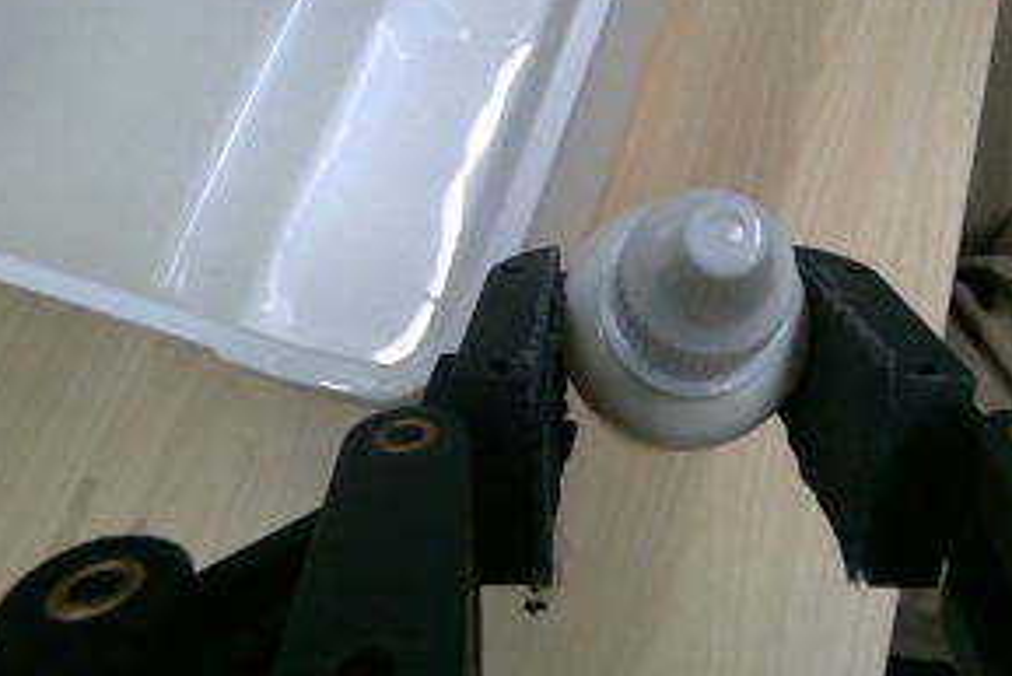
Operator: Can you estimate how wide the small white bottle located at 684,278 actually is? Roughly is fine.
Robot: 1 inch.
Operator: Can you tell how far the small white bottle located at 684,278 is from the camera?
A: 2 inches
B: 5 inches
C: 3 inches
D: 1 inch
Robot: C: 3 inches
